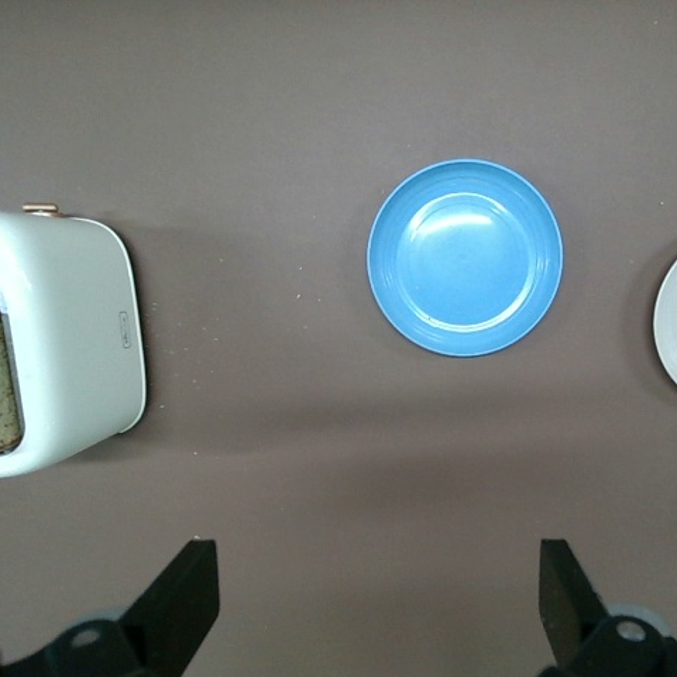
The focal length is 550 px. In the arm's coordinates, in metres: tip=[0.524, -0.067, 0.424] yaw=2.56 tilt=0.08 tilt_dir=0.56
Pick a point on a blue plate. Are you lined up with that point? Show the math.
Blue plate: pixel (467, 258)
Where the gripper would land: (419, 339)
Offset right in the image ≈ 0.052 m
Offset up in the image ≈ 0.082 m
Image right, in the arm's axes = (cos(yaw), sin(yaw)) = (cos(2.56), sin(2.56)) = (-0.836, 0.549)
Image up, in the arm's axes = (-sin(yaw), cos(yaw)) = (-0.549, -0.836)
Move = offset right × image right + offset up × image up = 0.052 × (-0.836, 0.549) + 0.082 × (-0.549, -0.836) = (-0.088, -0.040) m
New position = tip + move = (0.524, -0.067) + (-0.088, -0.040) = (0.436, -0.107) m
Distance to move = √((-0.088)² + (-0.040)²) = 0.097 m
Lined up (within 0.02 m)? 0.097 ≥ 0.02, so no
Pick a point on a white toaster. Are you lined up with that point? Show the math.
White toaster: pixel (71, 326)
Where the gripper would land: (419, 339)
Offset right in the image ≈ -0.299 m
Offset up in the image ≈ 0.032 m
Image right, in the arm's axes = (cos(yaw), sin(yaw)) = (cos(2.56), sin(2.56)) = (-0.836, 0.549)
Image up, in the arm's axes = (-sin(yaw), cos(yaw)) = (-0.549, -0.836)
Move = offset right × image right + offset up × image up = -0.299 × (-0.836, 0.549) + 0.032 × (-0.549, -0.836) = (0.232, -0.191) m
New position = tip + move = (0.524, -0.067) + (0.232, -0.191) = (0.756, -0.258) m
Distance to move = √(0.232² + (-0.191)²) = 0.301 m
Lined up (within 0.02 m)? 0.301 ≥ 0.02, so no
